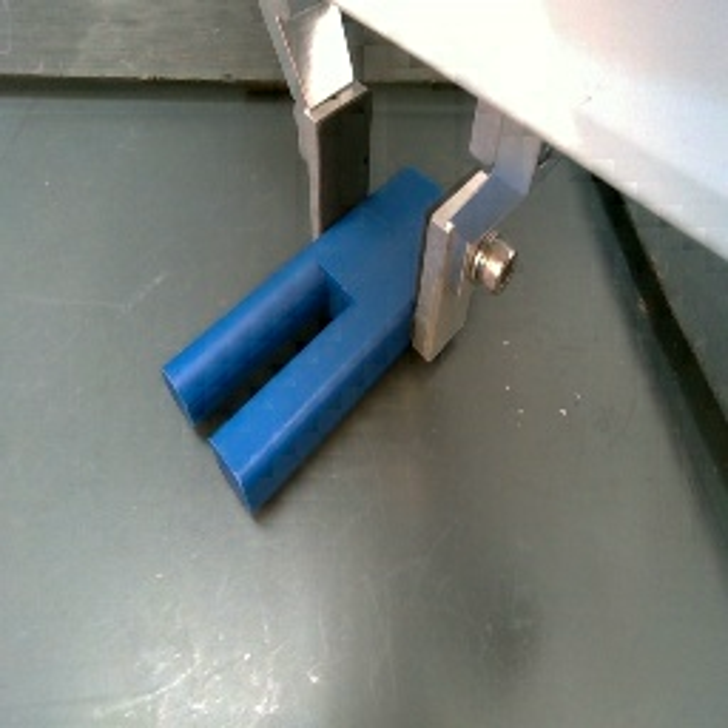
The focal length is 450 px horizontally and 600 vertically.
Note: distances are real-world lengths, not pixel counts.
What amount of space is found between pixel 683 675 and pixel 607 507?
0.032m

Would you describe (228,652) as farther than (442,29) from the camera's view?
Yes

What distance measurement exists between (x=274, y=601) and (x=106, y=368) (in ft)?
0.256

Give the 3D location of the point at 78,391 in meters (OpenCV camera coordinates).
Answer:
(-0.084, 0.006, 0.134)

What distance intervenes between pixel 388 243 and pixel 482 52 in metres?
0.079

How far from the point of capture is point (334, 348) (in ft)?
0.428

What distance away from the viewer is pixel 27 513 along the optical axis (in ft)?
0.382

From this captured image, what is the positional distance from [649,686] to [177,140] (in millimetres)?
216

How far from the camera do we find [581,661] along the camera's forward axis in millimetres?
105

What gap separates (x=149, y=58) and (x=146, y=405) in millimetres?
135

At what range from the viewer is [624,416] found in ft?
0.446

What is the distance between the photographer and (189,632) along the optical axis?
0.344 feet

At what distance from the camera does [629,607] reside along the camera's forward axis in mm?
111

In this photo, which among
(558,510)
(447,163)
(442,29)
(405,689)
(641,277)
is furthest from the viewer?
(447,163)

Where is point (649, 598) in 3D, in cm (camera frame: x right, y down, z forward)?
(7.5, 4.4, 11.2)

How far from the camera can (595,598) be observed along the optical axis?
0.111m

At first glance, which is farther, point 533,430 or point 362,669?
point 533,430

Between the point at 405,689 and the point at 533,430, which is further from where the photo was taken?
the point at 533,430

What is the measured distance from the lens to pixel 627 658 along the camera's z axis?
0.105 meters

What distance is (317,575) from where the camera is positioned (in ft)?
0.367

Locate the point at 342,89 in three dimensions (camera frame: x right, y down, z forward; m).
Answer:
(-0.004, -0.066, 0.141)

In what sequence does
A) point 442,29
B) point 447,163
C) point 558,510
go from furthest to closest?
point 447,163
point 558,510
point 442,29

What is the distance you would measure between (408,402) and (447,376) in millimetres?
15
